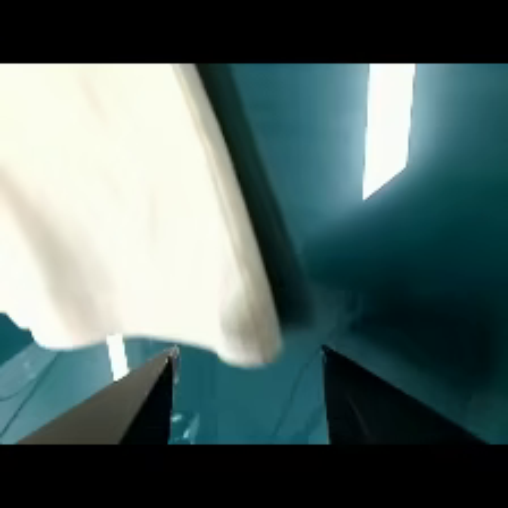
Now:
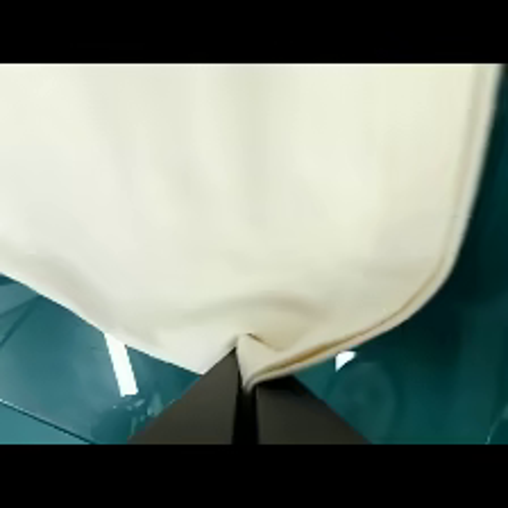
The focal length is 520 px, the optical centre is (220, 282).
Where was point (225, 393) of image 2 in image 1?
on the gripper
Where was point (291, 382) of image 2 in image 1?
on the gripper
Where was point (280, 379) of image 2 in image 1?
on the gripper
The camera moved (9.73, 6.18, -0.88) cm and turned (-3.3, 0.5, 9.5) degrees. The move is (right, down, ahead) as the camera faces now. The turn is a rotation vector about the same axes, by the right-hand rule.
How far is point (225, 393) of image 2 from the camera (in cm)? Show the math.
Same point in image 1: it moves with the camera, so can't triangulate
Depth by eye ≈ 12.8 cm
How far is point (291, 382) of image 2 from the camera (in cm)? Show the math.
Same point in image 1: it moves with the camera, so can't triangulate
Depth by eye ≈ 13.7 cm
